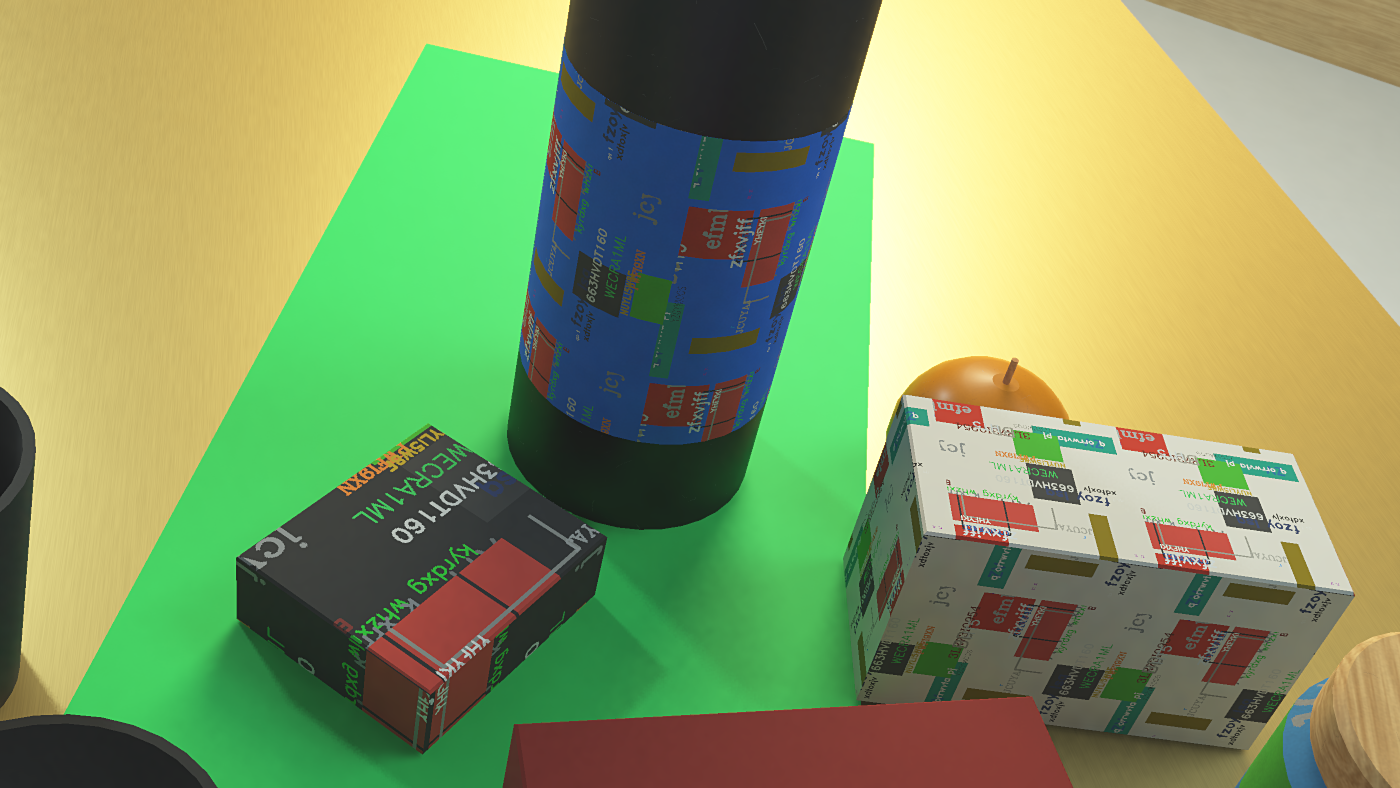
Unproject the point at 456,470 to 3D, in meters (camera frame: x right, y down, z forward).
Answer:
(-0.077, 0.024, 0.480)

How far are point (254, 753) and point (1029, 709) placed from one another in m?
0.212

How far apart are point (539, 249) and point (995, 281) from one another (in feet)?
0.888

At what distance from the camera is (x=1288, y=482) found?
0.478 meters

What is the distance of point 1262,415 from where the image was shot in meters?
0.638

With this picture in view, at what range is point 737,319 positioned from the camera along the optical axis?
1.523 ft

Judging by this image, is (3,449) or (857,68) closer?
(3,449)

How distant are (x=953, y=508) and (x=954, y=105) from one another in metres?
0.411

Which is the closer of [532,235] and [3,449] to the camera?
[3,449]

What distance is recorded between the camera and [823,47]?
40.8 centimetres

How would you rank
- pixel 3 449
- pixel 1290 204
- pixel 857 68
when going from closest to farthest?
1. pixel 3 449
2. pixel 857 68
3. pixel 1290 204

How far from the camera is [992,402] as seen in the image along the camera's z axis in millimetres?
510

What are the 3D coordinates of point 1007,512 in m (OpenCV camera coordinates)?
(0.090, 0.035, 0.442)

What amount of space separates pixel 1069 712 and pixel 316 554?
23.9 centimetres

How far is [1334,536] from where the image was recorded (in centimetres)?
58.6

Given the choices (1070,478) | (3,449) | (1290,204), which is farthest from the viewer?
(1290,204)

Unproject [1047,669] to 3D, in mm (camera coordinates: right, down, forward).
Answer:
(107, 85, 466)

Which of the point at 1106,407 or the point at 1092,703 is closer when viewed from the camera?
the point at 1092,703

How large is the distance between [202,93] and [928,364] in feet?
1.117

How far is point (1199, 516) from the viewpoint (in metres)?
0.457

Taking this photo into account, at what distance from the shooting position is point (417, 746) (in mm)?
430

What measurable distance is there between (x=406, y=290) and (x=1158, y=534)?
300 mm

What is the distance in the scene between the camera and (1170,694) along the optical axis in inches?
18.65
